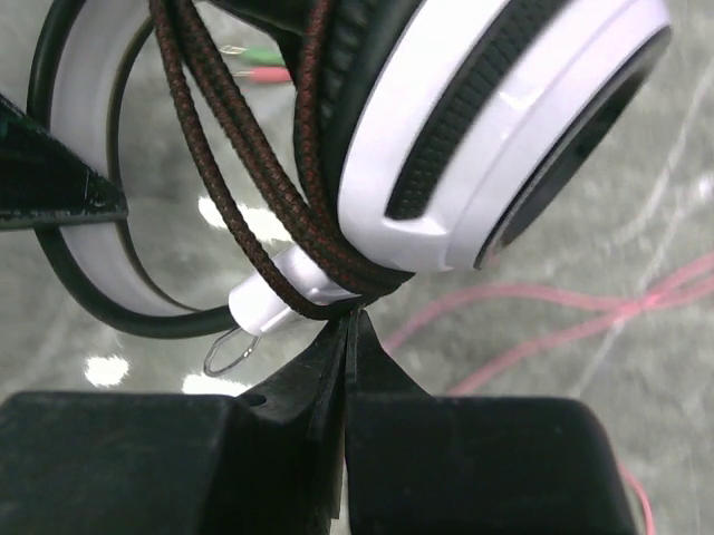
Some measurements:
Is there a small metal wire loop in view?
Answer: Yes, there is.
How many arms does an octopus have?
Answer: Eight.
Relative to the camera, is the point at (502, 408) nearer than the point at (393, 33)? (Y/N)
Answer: Y
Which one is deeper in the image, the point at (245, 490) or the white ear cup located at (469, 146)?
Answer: the white ear cup located at (469, 146)
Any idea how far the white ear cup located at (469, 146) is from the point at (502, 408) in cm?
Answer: 5.3 centimeters
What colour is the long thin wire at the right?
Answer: Pink.
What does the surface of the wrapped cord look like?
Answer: It has a braided weave with dark and reddish-brown flecks.
